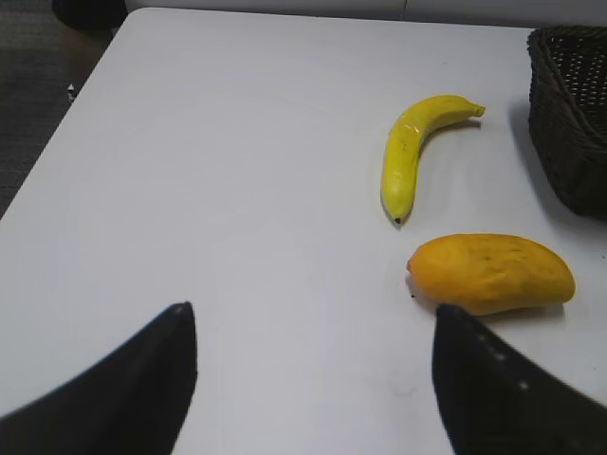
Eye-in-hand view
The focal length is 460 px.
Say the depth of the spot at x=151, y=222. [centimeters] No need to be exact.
That's 44 centimeters.

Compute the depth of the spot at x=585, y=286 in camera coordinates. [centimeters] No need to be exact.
Close to 40 centimeters.

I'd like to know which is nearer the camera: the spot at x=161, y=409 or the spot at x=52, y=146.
The closer one is the spot at x=161, y=409.

